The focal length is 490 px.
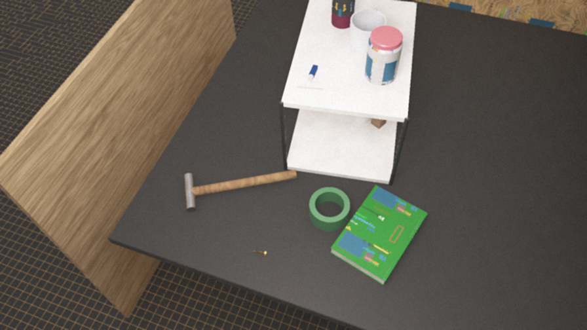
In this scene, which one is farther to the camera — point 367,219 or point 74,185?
point 74,185

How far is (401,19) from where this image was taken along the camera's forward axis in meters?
1.318

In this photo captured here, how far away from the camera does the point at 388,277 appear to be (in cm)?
119.4

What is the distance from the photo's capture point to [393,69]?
3.738 feet

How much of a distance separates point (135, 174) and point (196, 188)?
562 mm

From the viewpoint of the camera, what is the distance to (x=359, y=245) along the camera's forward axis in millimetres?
1220

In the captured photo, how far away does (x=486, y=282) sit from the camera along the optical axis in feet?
3.886

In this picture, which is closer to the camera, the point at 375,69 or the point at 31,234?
the point at 375,69

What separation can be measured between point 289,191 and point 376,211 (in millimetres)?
241

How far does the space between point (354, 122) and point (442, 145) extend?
0.861ft

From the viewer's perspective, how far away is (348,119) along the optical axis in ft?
4.820

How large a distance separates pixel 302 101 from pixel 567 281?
769mm

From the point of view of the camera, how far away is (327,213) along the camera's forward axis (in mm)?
1304

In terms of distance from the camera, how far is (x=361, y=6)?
1.356 meters

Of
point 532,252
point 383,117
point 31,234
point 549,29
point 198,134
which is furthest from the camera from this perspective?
point 31,234

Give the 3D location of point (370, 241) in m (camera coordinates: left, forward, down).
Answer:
(-0.192, 1.227, 0.191)

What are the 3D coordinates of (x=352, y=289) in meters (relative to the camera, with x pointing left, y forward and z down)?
(-0.143, 1.184, 0.300)
